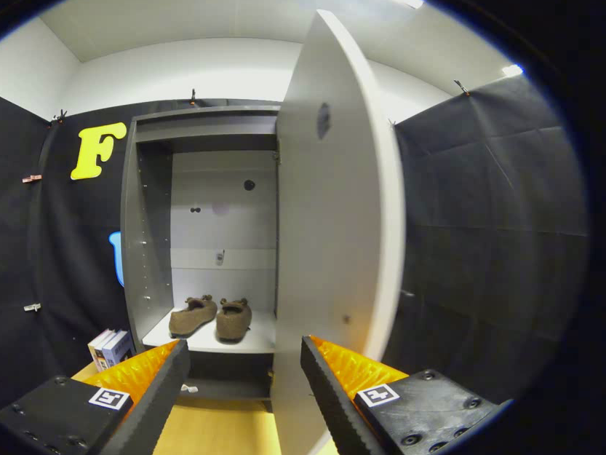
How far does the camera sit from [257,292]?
0.73 meters

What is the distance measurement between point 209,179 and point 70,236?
0.67 meters

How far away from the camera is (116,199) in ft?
2.41

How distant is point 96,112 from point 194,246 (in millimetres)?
977

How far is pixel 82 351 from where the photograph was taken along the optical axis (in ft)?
1.81

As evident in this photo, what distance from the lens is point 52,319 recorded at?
505 millimetres

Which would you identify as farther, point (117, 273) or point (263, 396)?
point (117, 273)

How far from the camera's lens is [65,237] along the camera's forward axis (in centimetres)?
60.2

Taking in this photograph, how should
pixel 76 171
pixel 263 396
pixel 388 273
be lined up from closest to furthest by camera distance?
pixel 388 273 < pixel 263 396 < pixel 76 171

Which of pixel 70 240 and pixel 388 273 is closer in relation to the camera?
pixel 388 273

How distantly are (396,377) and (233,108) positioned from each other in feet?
2.05

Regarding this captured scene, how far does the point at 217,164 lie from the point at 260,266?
1.332 ft

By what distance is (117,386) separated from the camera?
0.188 feet

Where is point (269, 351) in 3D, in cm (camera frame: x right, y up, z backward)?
(-6.1, -32.0, -47.0)

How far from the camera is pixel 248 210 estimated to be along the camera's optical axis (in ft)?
2.43

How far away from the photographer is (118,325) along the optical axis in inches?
26.51

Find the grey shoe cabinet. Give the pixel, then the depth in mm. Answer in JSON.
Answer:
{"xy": [146, 210], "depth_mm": 525}

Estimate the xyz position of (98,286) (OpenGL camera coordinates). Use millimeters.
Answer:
(-795, -267, -661)
